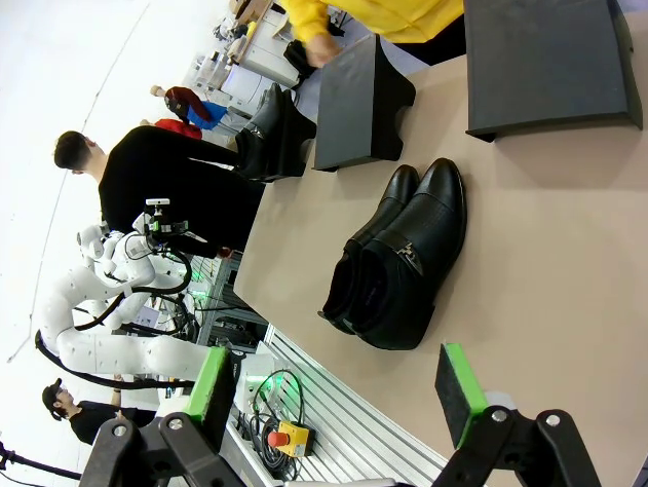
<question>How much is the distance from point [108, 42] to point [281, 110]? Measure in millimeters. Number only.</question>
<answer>4184</answer>
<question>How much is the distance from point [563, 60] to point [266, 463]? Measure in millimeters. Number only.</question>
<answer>1116</answer>
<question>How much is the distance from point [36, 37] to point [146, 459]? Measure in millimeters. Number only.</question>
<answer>5261</answer>
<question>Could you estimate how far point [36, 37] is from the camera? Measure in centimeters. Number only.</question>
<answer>304</answer>
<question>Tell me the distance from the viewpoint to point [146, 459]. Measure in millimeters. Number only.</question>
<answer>82</answer>
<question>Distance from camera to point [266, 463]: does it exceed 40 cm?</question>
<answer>yes</answer>
